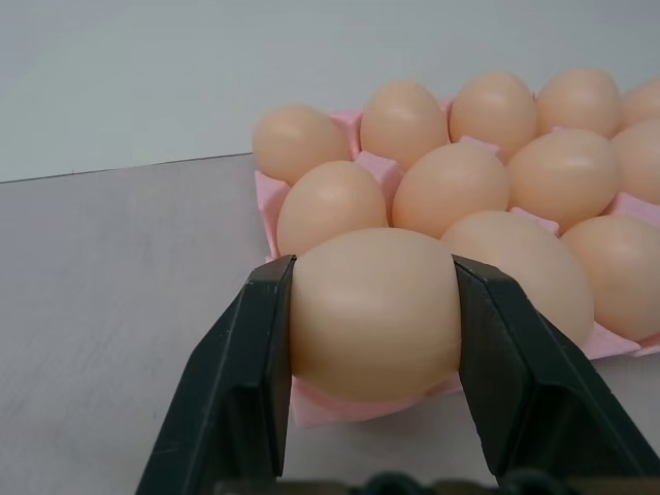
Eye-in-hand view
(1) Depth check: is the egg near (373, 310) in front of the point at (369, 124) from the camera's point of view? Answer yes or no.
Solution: yes
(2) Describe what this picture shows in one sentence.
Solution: A dark gripper holds an egg between its two fingers, in front of a pink tray filled with more eggs on a grey surface.
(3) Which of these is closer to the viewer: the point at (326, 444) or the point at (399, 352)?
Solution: the point at (399, 352)
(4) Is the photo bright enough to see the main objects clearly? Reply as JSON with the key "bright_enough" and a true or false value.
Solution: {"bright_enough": true}
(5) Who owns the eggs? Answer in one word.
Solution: Unknown
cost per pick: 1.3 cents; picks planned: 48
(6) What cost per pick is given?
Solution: The cost per pick is given as 1.3 cents.
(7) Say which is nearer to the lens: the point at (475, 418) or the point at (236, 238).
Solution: the point at (475, 418)
